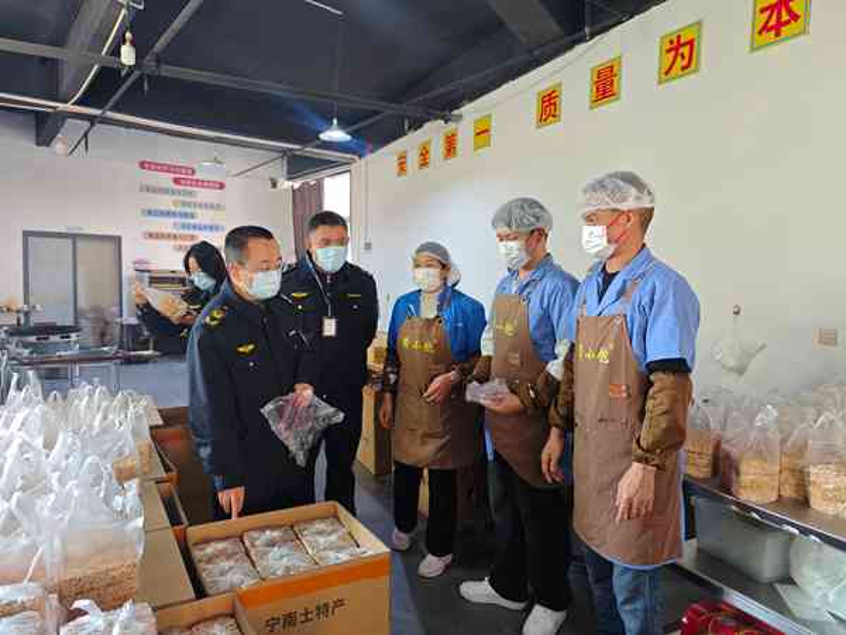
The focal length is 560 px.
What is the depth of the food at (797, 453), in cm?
192.0
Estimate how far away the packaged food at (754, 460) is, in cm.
204.2
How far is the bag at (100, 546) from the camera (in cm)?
129.3
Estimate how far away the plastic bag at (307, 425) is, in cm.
192.0
